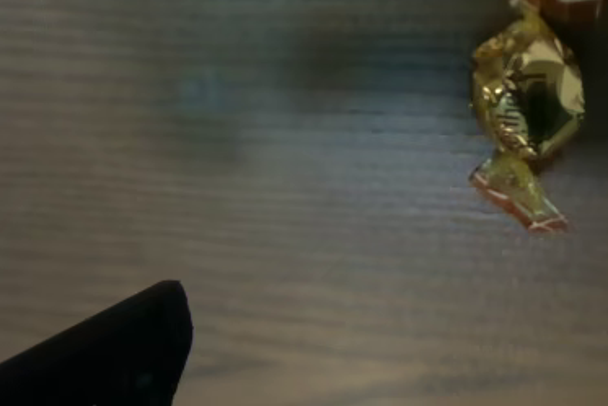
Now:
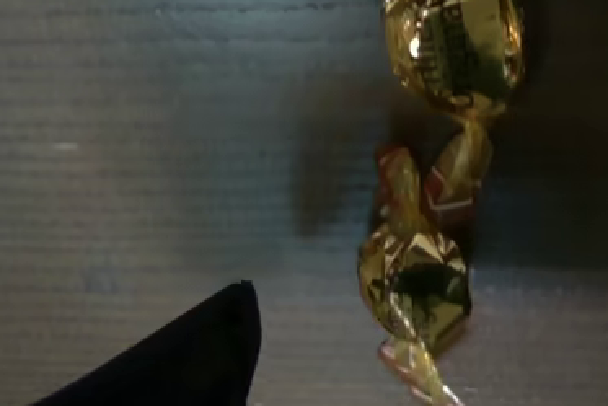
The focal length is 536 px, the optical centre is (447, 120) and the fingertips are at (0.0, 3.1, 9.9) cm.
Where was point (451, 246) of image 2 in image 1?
[569, 53]
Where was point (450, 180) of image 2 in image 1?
out of view
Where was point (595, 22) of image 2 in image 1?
out of view
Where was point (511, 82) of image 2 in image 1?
out of view
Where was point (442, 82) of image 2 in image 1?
out of view
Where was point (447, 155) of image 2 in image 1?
out of view
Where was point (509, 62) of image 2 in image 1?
out of view
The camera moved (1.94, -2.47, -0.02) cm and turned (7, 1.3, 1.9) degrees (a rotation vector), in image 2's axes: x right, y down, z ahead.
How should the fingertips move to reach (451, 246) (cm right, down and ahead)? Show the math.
Match in image 1: (569, 53)
Lens distortion: small
With the camera's turn undone = (569, 53) rotated by (-7, -1.3, -1.9) degrees = (554, 115)
Parallax in y = 115 - 246 = -131 px
Pixels from centre = 115 - 120 = -5 px
Depth = (focal length * move down - pixels from centre * move ahead) / parallax = (536 * (-2.47) - (-5) * (-0.02)) / (-131) = (-1323.92 - 0.1) / (-131) = -1324.02 / (-131) = 10.1 cm
Right of the camera = (x - centre x) * depth / focal length = (451 - 447) * 10.1 / 536 = 0.1 cm
Down from the camera = (y - centre y) * depth / focal length = (246 - 120) * 10.1 / 536 = 2.4 cm
Offset = (right, down, depth) - fingertips = (0.1, 2.4, 10.1) - (0.0, 3.1, 9.9) = (0.1, -0.7, 0.2) cm
Between the fingers? yes
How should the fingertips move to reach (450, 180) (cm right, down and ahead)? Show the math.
Match in image 1: out of view, so can't triangulate
Depth by eye: about 9.6 cm
Right of the camera = (x - centre x) * depth / focal length = (450 - 447) * 9.6 / 536 = 0.1 cm
Down from the camera = (y - centre y) * depth / focal length = (180 - 120) * 9.6 / 536 = 1.1 cm
Offset = (right, down, depth) - fingertips = (0.1, 1.1, 9.6) - (0.0, 3.1, 9.9) = (0.1, -2.0, -0.3) cm
Between the fingers? no
